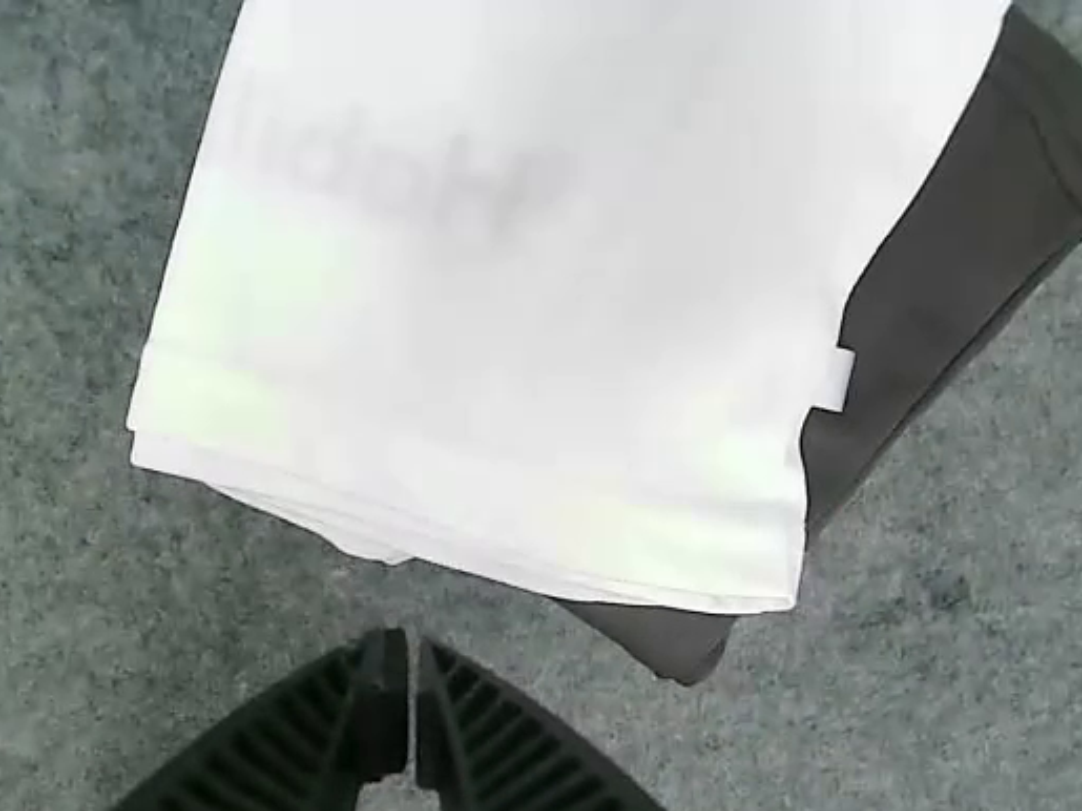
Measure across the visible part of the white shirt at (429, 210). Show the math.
Physical size ≈ 13.9 cm
Edges: (200, 149), (840, 320)
Size in pixels = sqrt((840 - 200)^2 + (320 - 149)^2) = 662 px
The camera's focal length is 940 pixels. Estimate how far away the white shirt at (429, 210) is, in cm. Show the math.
Depth = focal length * physical size / size in pixels = 940 * 13.9 / 662 = 19.7 cm
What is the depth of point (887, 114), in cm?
20.4
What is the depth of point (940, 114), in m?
0.206
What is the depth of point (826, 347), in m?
0.205
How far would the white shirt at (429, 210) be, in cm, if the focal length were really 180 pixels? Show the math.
Depth = focal length * physical size / size in pixels = 180 * 13.9 / 662 = 3.8 cm
